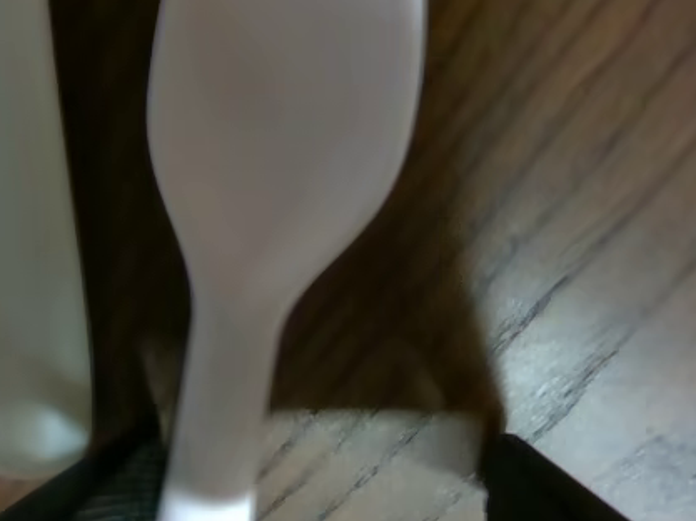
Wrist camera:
Q1. Measure how far the white plastic spoon near column 286, row 62 is from the gripper's fingertips. No need to be exact.
A1. 3 inches.

